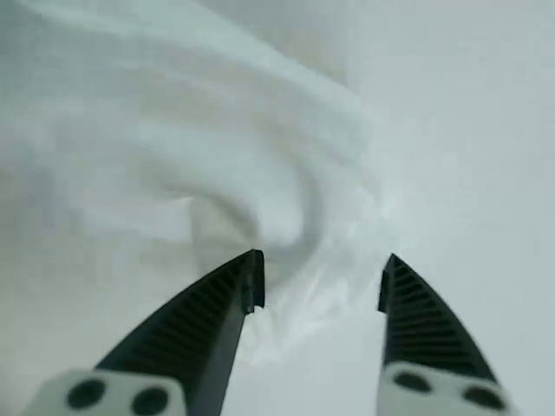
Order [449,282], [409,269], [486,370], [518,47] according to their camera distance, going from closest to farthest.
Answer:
[486,370] < [409,269] < [518,47] < [449,282]

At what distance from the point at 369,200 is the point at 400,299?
0.06 metres

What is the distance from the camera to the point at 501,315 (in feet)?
0.61

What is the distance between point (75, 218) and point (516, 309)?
20.2 cm

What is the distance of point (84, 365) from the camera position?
0.629ft

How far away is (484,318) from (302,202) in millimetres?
107

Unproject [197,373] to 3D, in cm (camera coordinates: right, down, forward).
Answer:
(-1.8, 3.4, 8.1)

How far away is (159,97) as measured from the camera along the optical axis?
14.5 centimetres

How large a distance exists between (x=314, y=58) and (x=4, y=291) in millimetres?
168

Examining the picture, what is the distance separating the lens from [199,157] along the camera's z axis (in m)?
0.15

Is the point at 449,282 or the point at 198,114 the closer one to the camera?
the point at 198,114

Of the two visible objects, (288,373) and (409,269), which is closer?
(409,269)

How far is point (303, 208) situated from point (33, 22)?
11.8cm

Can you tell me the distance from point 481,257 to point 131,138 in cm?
15.6

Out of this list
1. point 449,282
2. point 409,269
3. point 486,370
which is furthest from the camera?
point 449,282

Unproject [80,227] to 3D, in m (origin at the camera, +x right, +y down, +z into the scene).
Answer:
(-0.086, 0.008, 0.164)

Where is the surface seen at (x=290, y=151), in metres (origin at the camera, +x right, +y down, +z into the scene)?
(0.002, -0.023, 0.154)

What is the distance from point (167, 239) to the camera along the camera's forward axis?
0.17 meters

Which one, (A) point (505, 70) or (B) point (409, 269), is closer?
(B) point (409, 269)

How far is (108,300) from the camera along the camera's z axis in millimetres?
178

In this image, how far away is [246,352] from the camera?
0.19 m

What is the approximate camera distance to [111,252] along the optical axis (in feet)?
0.55

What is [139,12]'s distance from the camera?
13.4 centimetres
